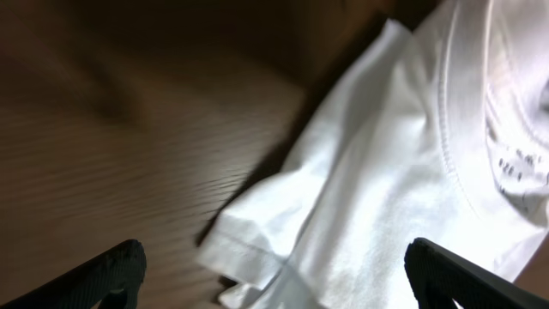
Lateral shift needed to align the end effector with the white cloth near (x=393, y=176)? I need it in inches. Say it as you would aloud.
three inches right
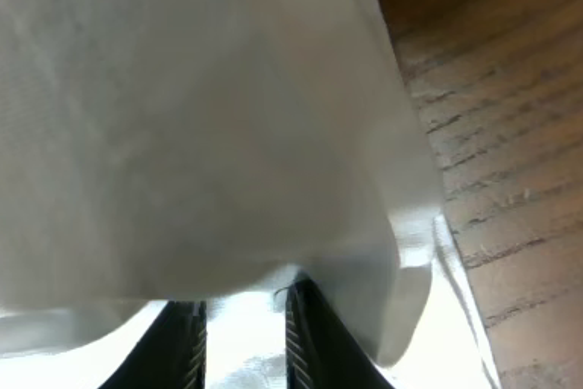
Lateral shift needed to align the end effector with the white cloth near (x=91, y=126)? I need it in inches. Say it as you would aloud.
one inch left
